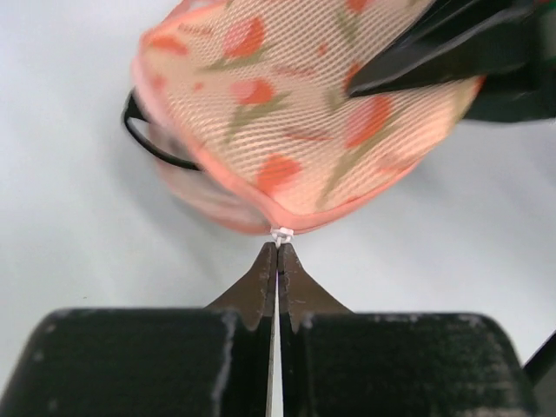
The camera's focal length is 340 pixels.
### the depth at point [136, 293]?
20.0 cm

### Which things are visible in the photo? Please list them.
A tulip-patterned mesh bag, black grippers, a white surface

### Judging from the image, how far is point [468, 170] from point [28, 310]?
31.6 cm

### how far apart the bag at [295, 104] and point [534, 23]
8.7 cm

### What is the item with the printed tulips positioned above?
A white surface

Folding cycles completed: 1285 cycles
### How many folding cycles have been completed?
1285 cycles

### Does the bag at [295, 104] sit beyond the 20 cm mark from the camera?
no

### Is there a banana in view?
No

